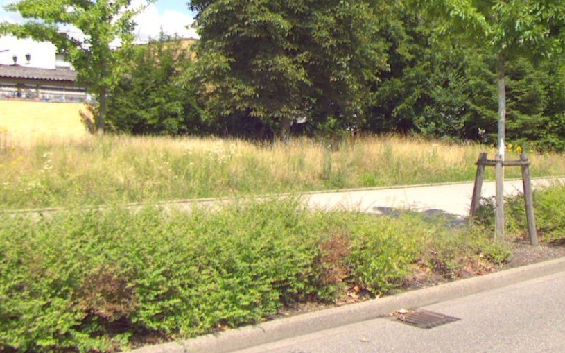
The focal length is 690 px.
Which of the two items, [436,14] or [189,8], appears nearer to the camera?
[436,14]

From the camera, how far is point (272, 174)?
14823mm

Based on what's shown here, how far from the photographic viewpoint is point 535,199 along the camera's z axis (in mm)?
9196

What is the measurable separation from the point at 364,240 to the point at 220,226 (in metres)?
1.35

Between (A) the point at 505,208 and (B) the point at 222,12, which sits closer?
(A) the point at 505,208

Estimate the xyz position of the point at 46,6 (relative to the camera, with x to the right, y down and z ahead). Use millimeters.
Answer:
(-5162, -3564, 14772)

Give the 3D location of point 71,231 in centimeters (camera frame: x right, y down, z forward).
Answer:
(-148, 37, 481)

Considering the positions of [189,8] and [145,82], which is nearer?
[189,8]

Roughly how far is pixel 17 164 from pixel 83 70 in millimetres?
3812

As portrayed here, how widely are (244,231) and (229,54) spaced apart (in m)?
16.4

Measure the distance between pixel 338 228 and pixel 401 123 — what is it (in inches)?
1186

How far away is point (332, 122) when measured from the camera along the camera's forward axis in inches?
1226

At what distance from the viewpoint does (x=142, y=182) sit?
12.6 m

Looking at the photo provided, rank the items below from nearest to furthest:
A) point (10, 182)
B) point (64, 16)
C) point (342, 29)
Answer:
point (10, 182) < point (64, 16) < point (342, 29)

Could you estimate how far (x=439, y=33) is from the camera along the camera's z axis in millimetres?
9100

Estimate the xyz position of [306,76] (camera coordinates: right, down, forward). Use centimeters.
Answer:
(77, -313, 2231)

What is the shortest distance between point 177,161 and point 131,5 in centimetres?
518

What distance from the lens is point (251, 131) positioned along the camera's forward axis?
2803 cm

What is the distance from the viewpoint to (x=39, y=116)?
26.0m

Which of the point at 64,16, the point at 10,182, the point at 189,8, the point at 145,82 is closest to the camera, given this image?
the point at 10,182

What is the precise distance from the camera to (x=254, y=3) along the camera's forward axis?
21.7 metres

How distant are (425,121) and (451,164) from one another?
12.9m

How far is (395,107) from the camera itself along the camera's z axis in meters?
30.6
